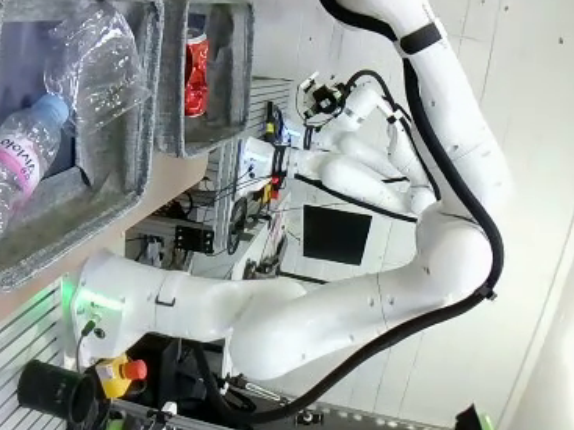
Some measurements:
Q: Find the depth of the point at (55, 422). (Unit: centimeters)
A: Its depth is about 91.8cm.
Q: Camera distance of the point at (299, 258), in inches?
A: Estimated at 141.1in.
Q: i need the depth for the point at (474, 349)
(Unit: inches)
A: That's 153.5in.
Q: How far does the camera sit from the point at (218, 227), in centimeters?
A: 204.6cm.
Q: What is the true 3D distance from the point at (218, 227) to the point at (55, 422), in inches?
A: ~46.7in
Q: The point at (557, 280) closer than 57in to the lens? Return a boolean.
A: False
